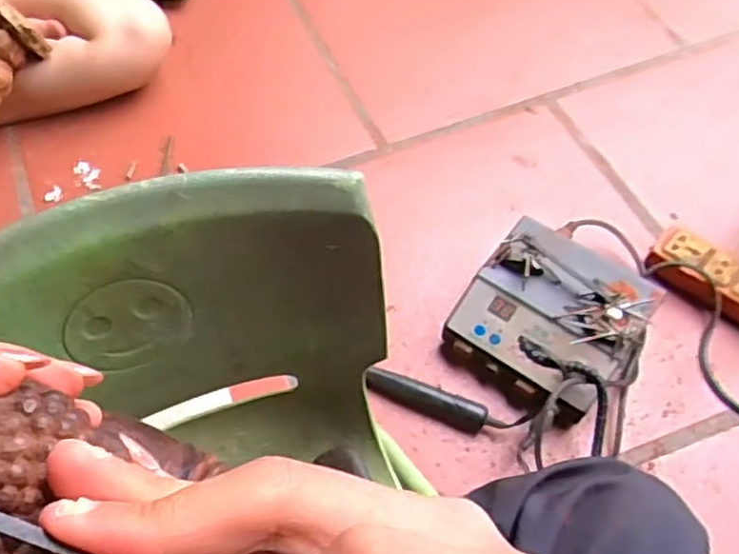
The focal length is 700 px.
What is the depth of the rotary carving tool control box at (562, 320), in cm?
77.4
